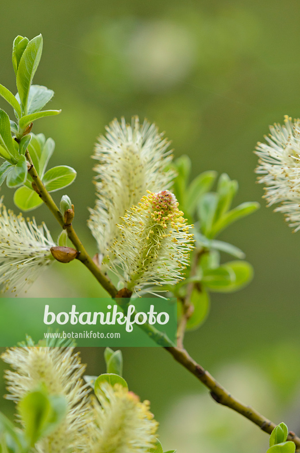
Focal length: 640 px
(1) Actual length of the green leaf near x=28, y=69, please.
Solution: 2.0 centimetres
